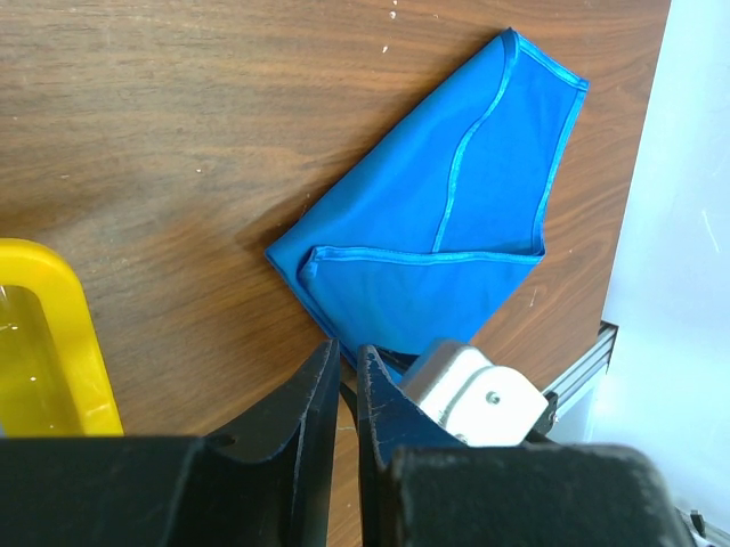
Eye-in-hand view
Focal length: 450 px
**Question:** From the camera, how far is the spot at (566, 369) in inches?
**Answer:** 26.2 inches

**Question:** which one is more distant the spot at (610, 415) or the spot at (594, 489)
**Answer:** The spot at (610, 415)

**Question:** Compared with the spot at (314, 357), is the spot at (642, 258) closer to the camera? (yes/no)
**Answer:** No

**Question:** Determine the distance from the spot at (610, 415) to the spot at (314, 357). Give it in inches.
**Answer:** 33.4 inches

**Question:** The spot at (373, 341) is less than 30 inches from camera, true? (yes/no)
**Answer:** Yes

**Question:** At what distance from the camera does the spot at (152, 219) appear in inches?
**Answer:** 8.3 inches

